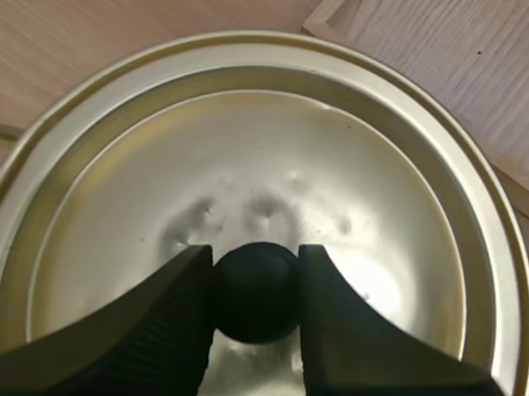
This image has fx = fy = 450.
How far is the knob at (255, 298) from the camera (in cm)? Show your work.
Physical size ≈ 2.6 cm
Endpoints: (255, 243), (255, 343)
Size in pixels = 343 − 243 = 100 px
Depth = focal length × physical size ÷ size in pixels = 450 × 2.6 ÷ 100 = 11.7 cm
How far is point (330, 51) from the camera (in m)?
0.155
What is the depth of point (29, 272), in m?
0.135
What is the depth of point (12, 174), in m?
0.136
